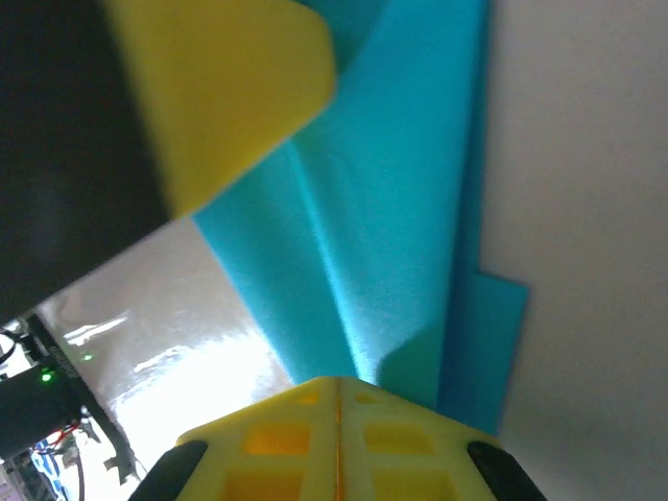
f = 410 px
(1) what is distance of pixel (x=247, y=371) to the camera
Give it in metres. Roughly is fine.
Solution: The depth is 0.15 m.
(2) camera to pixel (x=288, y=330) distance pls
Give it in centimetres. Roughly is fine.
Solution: Looks like 12 cm.
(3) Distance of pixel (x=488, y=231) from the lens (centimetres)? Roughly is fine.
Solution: Maybe 8 cm.
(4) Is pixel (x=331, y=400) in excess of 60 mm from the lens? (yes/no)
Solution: yes
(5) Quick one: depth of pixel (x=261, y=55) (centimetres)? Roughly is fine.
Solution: Close to 7 cm.
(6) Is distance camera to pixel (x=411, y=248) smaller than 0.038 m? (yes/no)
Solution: no
